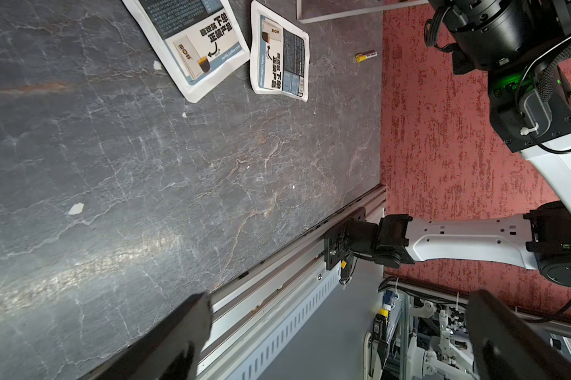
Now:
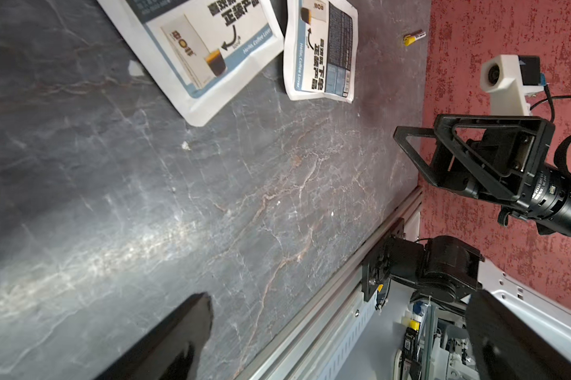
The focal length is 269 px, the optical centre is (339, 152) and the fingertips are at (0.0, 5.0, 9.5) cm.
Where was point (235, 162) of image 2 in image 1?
[216, 132]
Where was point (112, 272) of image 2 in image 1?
[140, 184]
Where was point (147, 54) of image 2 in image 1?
[165, 57]
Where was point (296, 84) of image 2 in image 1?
[259, 83]
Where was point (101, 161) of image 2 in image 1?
[138, 116]
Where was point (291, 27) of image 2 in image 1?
[254, 44]
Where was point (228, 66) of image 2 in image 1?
[211, 67]
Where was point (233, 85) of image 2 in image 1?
[214, 80]
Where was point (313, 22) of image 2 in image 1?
[271, 42]
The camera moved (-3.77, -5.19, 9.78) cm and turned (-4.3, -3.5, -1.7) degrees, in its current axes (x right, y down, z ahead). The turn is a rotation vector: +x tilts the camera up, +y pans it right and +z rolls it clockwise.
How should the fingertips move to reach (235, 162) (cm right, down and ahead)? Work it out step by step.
Match in image 1: (216, 132)
Lens distortion: small
Corrected for the turn = (216, 132) rotated by (4.3, 3.5, 1.7) degrees = (235, 109)
Disparity in y = 109 - 162 = -53 px
Pixels from centre = 109 - 152 = -43 px
Depth = (focal length * move down - pixels from centre * move ahead) / disparity = (269 * (-5.19) - (-43) * 9.78) / (-53) = (-1396.11 - (-420.54)) / (-53) = -975.57 / (-53) = 18.4 cm
Right of the camera = (x - centre x) * depth / focal length = (235 - 339) * 18.4 / 269 = -7.1 cm
Down from the camera = (y - centre y) * depth / focal length = (162 - 152) * 18.4 / 269 = 0.7 cm
From the fingertips = (right, down, depth) - fingertips = (-7.1, 0.7, 18.4) - (0.0, 5.0, 9.5) = (-7.1, -4.3, 8.9) cm
Between the fingers? no
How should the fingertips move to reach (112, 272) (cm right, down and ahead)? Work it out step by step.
Match in image 1: (140, 184)
Lens distortion: small
Corrected for the turn = (140, 184) rotated by (4.3, 3.5, 1.7) degrees = (165, 157)
Disparity in y = 157 - 272 = -115 px
Pixels from centre = 157 - 152 = 5 px
Depth = (focal length * move down - pixels from centre * move ahead) / disparity = (269 * (-5.19) - 5 * 9.78) / (-115) = (-1396.11 - 48.9) / (-115) = -1445.01 / (-115) = 12.6 cm
Right of the camera ≈ -10.6 cm
Down from the camera ≈ 5.3 cm
From the fingertips = (right, down, depth) - fingertips = (-10.6, 5.3, 12.6) - (0.0, 5.0, 9.5) = (-10.6, 0.3, 3.1) cm
Between the fingers? no
